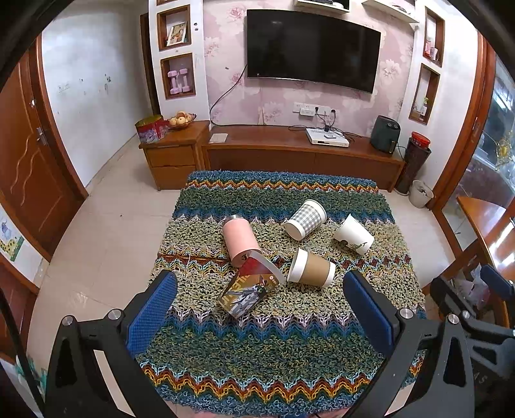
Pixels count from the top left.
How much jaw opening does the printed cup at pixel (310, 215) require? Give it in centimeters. Probably around 5.9 cm.
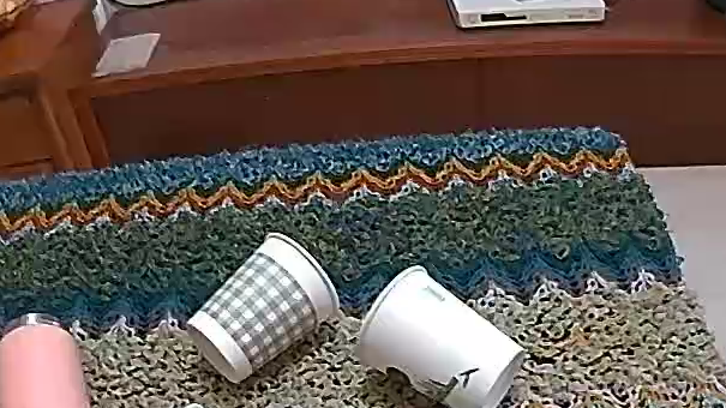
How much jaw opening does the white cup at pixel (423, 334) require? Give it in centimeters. Probably around 5.9 cm.
